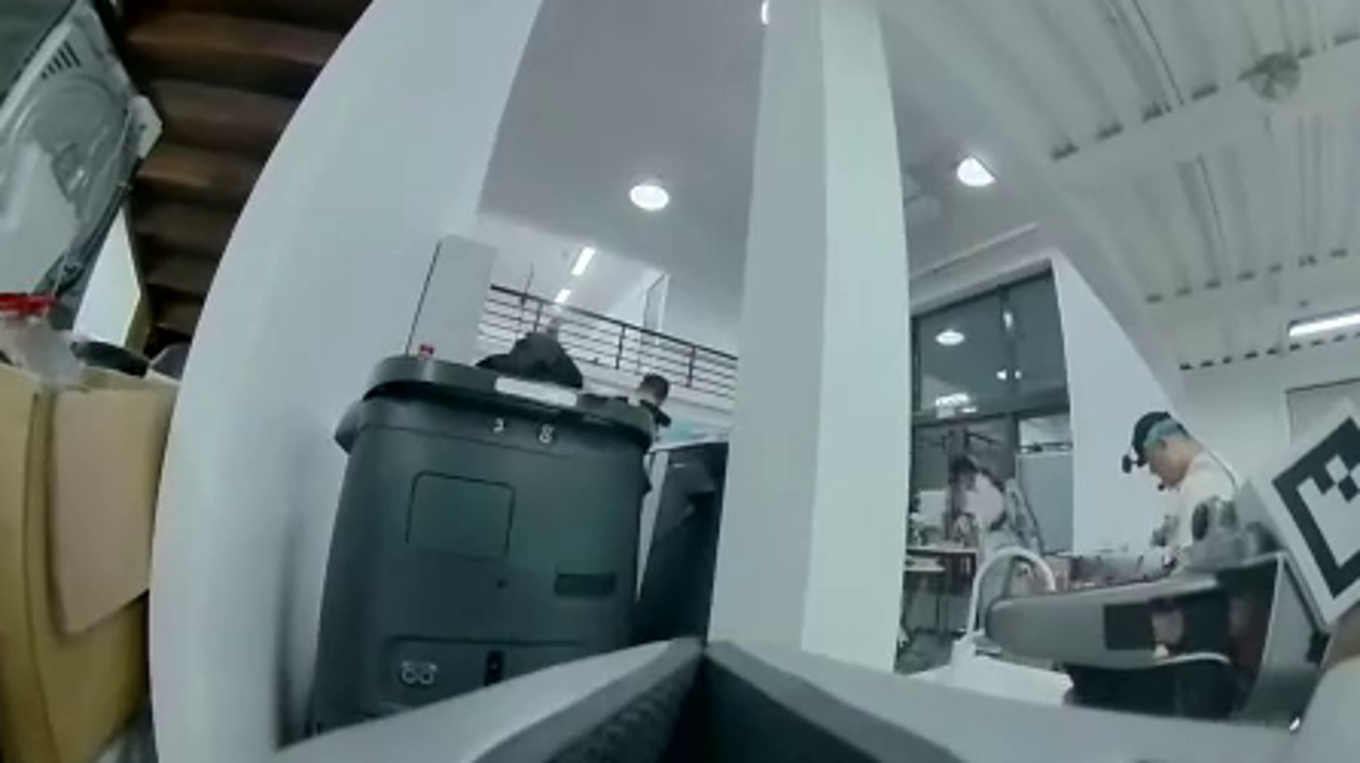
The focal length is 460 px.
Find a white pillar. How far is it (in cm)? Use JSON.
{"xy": [818, 355], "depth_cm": 65.3}
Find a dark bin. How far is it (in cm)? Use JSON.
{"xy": [477, 563], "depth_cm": 65.4}
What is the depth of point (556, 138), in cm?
464.0
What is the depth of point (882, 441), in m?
0.68
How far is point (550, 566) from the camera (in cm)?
71.5
